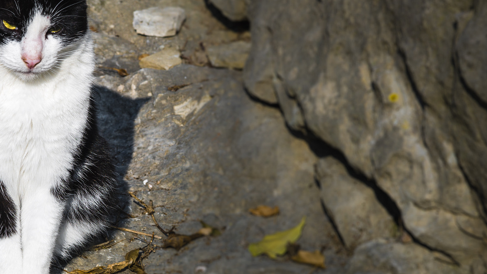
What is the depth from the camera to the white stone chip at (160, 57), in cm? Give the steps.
Edges: (140, 67), (179, 51)
Real size parallel to the image plane ≈ 31.8 cm
Size in the image = √((179 − 140)² + (67 − 51)²) = 42 px
Focal length ≈ 610 px
Distance = focal length × real size ÷ size in the image = 610 × 31.8 ÷ 42 = 461.9 cm
